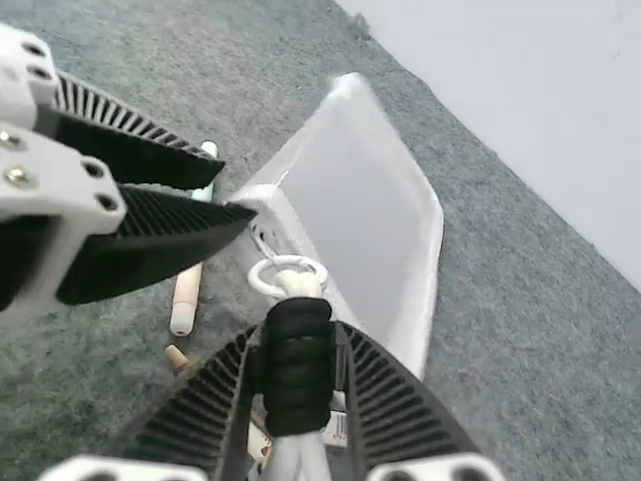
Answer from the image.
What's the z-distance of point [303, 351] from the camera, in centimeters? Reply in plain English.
Point [303, 351] appears at a camera distance of 11.9 cm.
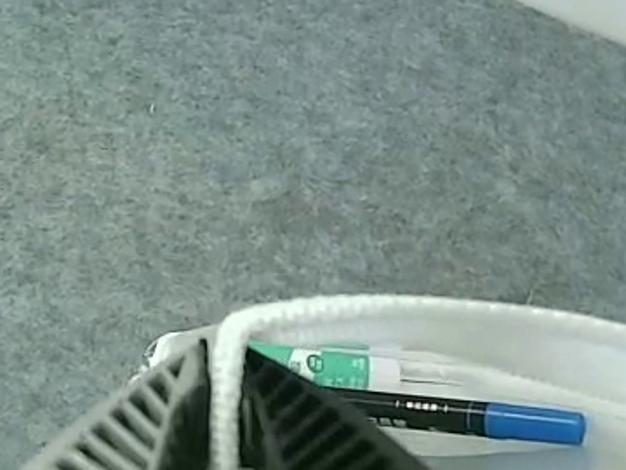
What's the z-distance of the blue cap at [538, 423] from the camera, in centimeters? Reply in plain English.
The blue cap at [538, 423] appears at a camera distance of 17.2 cm.
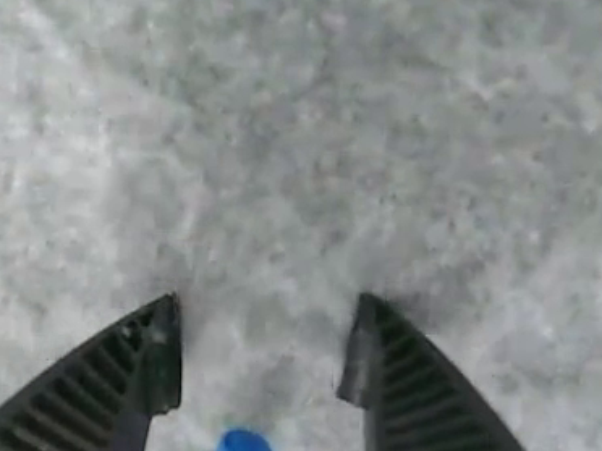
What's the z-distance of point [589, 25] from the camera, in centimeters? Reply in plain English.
Point [589, 25] appears at a camera distance of 10.6 cm.
